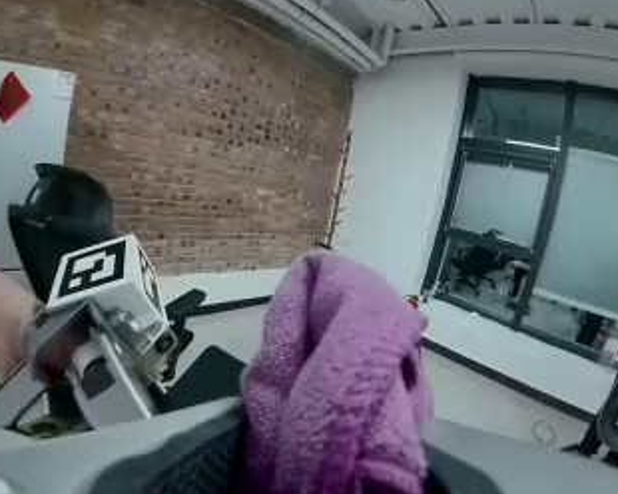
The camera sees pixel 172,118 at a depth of 68.6 inches.
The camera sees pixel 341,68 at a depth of 104.8 inches.
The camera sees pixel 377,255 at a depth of 108.6 inches.
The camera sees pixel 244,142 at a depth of 85.3 inches.
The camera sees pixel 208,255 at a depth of 86.6 inches.
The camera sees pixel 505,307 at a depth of 88.7 inches.
